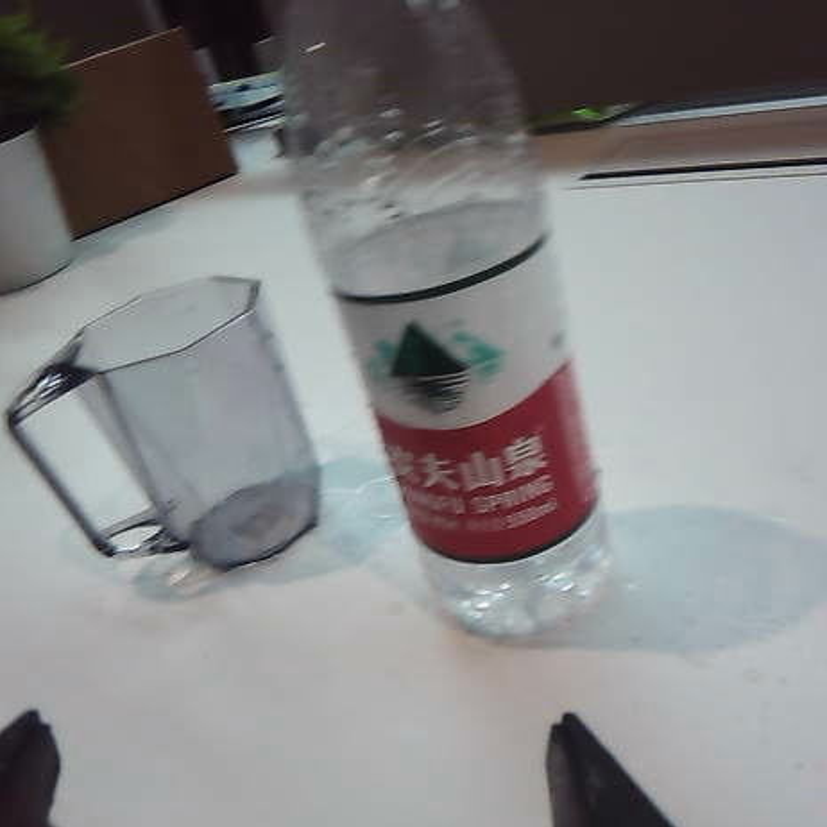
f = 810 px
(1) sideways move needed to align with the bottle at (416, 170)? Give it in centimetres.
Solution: 1.4 centimetres to the right
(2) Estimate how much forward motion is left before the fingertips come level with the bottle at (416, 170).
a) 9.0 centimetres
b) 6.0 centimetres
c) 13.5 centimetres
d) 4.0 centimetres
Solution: c) 13.5 centimetres
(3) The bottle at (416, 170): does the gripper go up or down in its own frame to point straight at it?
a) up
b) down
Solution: a) up
